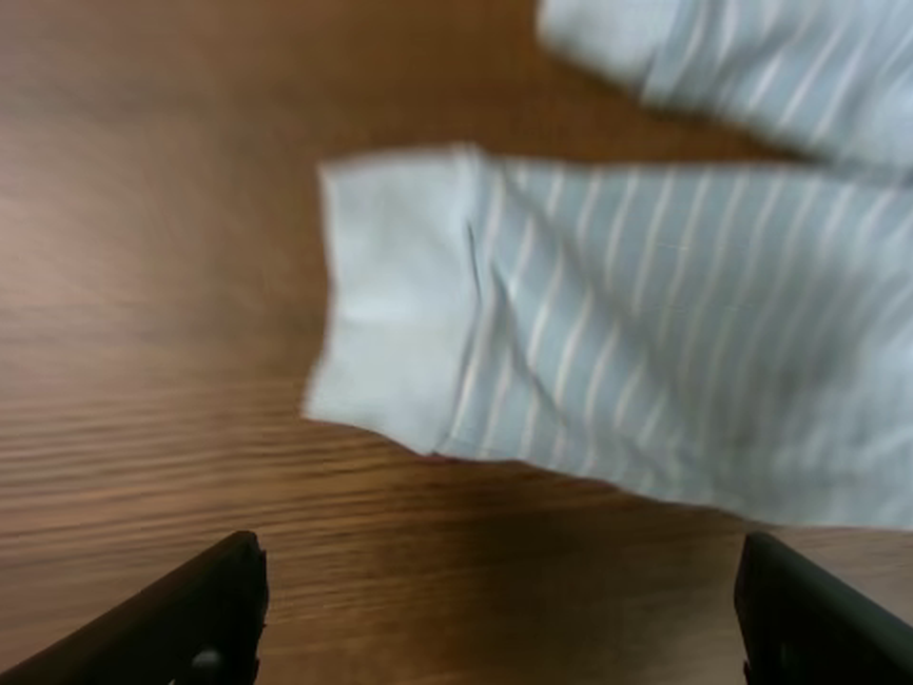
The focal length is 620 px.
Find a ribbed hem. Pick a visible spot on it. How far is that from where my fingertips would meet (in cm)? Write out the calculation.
Where the fingertips would meet: pixel (500, 562), depth ≈ 9.5 cm
Ribbed hem: pixel (402, 198), depth ≈ 14.6 cm
Ahead = object depth − fingertip depth = 14.6 − 9.5 = 5.1 cm
Right of the fingertips ≈ -2.4 cm
Down from the fingertips ≈ -6.8 cm
Distance = √(ahead² + right² + down²) = √(5.1² + (-2.4)² + (-6.8)²) = 8.8 cm
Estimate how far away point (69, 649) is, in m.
0.060
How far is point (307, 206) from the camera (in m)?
0.154
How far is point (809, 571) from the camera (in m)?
0.078
